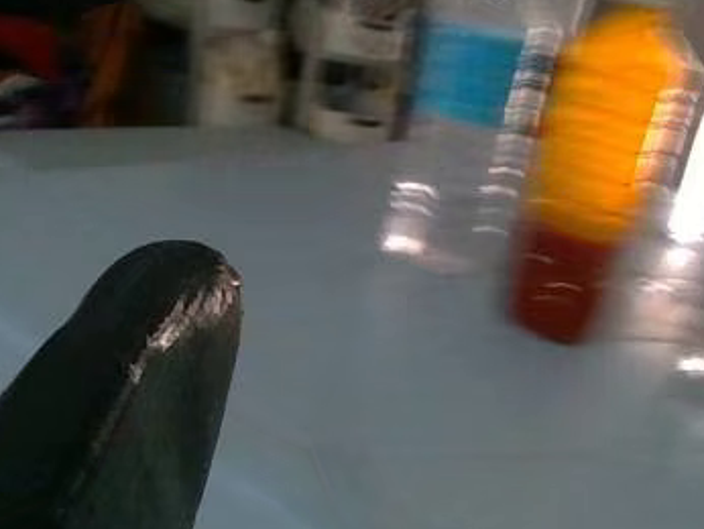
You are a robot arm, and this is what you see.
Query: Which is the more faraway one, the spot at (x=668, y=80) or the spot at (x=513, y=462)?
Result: The spot at (x=668, y=80)
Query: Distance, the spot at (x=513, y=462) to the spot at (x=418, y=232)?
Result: ~8.0 inches
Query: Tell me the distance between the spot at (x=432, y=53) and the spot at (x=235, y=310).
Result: ~14.4 inches
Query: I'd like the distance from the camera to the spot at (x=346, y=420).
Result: ~12.5 inches
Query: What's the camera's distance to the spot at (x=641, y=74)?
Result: ~14.8 inches
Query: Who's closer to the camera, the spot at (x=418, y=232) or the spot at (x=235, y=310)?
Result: The spot at (x=235, y=310)
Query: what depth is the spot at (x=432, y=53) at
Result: ~17.3 inches
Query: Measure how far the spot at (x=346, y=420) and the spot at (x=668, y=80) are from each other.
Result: ~8.8 inches
